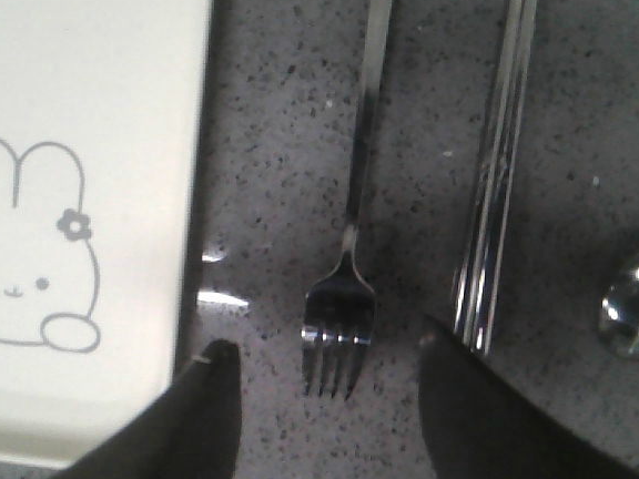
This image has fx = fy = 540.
Prompt: Find out if the surface at (634, 332) is farther than 50 cm from the camera
Return a boolean.
Response: False

Prompt: How far back from the lens is the surface at (241, 220), in centimeters?
Response: 19.2

Prompt: Can you measure the surface at (104, 294) to the surface at (553, 186), in centimeters?
Response: 16.1

Prompt: From this vantage point, how far off is the surface at (33, 346), in centimeters?
Response: 19.6

